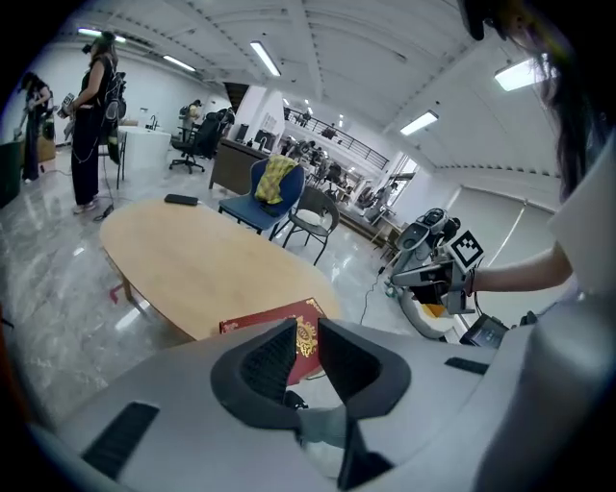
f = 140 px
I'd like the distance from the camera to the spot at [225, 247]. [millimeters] About 508 mm.
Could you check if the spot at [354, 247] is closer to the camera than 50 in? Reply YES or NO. NO
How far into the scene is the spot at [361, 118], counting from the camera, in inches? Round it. 112 in.
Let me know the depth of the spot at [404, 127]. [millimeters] Its depth is about 2004 mm.
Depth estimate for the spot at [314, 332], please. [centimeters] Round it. I'd estimate 35 cm.
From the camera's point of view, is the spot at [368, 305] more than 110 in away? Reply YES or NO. NO
